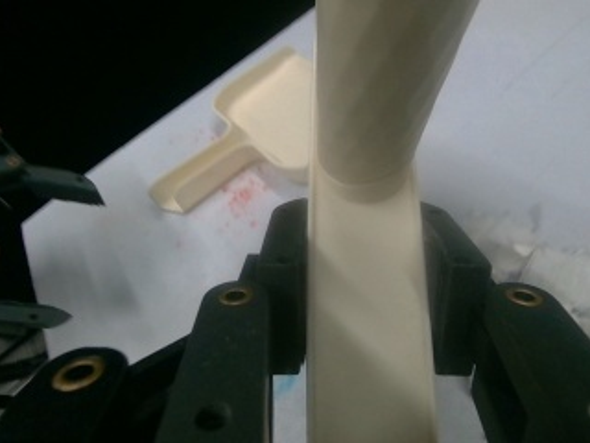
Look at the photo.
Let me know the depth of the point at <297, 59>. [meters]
0.390 m.
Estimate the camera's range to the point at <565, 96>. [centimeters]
23.3 cm.
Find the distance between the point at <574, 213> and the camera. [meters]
0.186 m.
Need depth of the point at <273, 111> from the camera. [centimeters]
34.9 cm.
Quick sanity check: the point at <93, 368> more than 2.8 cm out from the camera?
Yes.
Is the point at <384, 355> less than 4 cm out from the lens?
No.
